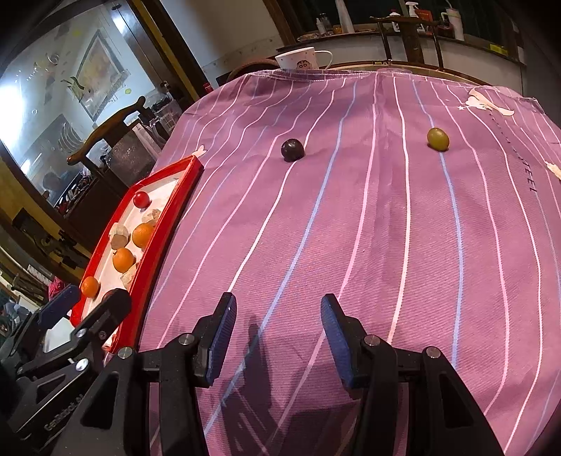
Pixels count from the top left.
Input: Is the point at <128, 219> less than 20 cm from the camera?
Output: No
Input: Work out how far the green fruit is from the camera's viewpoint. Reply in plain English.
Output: Looks like 16.5 cm.
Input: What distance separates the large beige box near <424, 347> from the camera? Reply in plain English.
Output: No large beige box in view, so I can't say.
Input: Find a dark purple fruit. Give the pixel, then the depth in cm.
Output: <292, 149>, 23.4 cm
